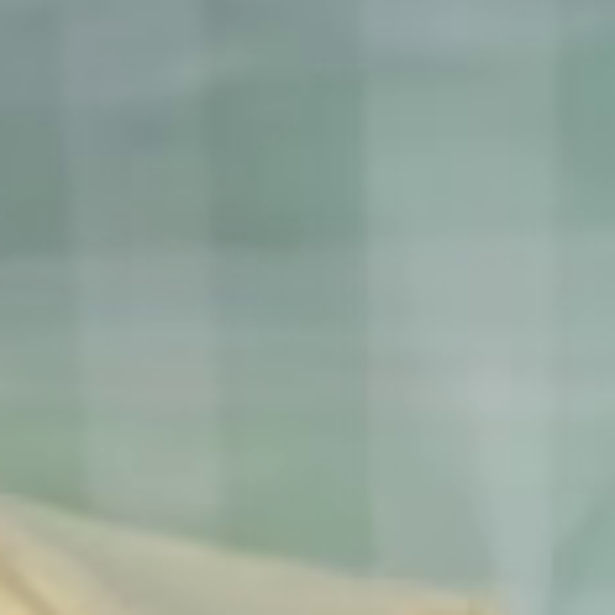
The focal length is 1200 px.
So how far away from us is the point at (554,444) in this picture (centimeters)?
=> 27.1
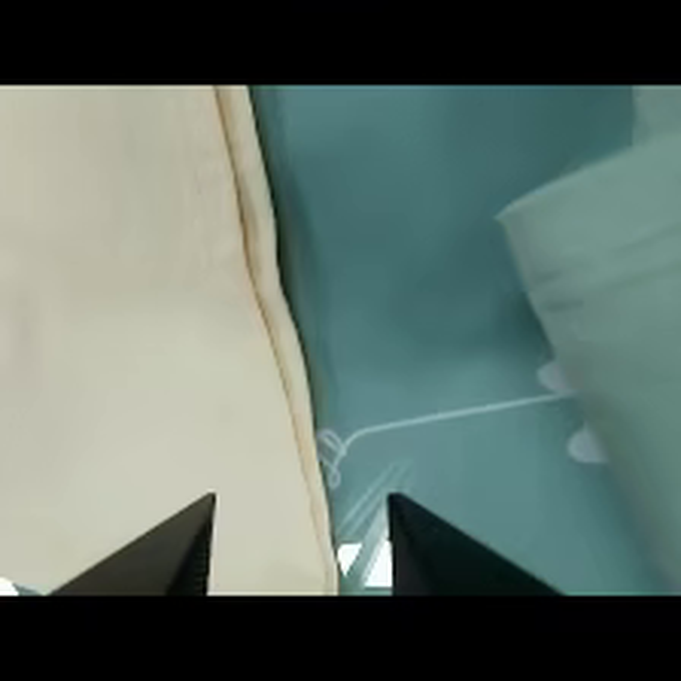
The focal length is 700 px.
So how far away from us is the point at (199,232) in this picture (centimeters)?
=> 23.2
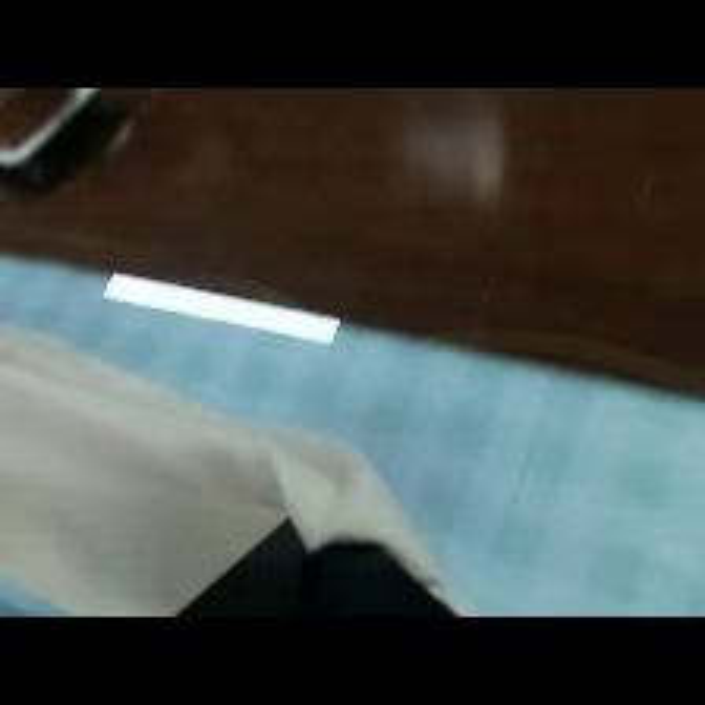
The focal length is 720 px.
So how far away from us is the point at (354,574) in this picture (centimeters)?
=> 15.2
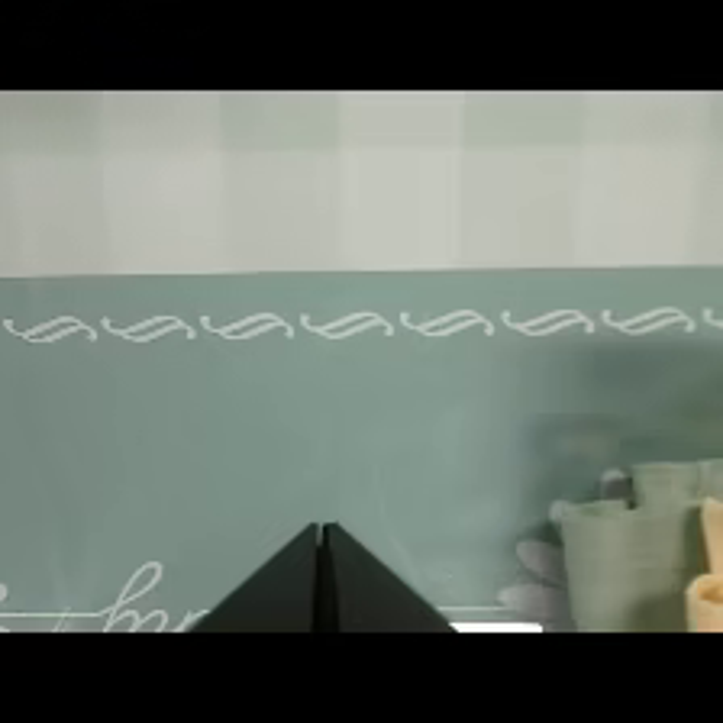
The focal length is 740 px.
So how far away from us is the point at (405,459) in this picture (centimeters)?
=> 29.9
